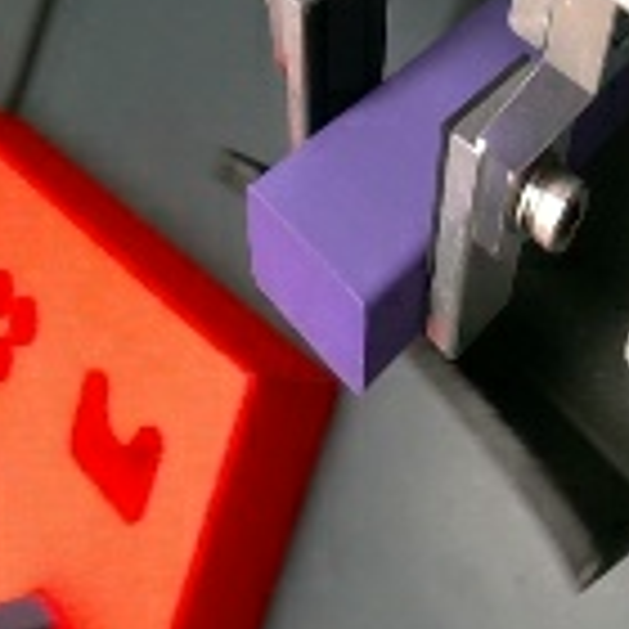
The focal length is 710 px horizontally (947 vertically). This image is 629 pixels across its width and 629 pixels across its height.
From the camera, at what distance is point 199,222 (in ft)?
0.982

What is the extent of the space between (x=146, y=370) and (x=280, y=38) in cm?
11.4

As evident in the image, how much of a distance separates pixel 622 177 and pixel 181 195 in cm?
18.1

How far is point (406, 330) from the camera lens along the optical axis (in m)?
0.150

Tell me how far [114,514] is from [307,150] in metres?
0.136

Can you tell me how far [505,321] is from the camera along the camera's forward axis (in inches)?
8.26

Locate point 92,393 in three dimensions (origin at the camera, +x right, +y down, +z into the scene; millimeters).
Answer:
(-81, 22, 262)

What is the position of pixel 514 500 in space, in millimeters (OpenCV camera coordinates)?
(62, 43, 212)

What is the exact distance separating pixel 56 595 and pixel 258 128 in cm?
15.4

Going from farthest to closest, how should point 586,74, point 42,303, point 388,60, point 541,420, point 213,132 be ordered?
1. point 213,132
2. point 42,303
3. point 388,60
4. point 541,420
5. point 586,74

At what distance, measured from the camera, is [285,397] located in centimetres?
22.8

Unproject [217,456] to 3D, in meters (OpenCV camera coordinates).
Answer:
(-0.030, 0.033, 0.218)

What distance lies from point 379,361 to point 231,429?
0.082 meters

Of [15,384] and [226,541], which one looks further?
[15,384]

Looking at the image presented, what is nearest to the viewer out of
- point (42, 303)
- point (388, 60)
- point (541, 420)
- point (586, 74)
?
point (586, 74)

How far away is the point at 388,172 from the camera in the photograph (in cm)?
15.4

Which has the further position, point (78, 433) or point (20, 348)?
point (20, 348)

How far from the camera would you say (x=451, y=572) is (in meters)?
0.222

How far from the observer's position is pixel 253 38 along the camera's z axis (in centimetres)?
28.8

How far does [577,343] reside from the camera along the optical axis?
0.646 ft

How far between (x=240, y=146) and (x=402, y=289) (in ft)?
0.525

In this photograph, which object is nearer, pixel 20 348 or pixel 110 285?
pixel 110 285

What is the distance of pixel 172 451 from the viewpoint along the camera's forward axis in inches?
9.01
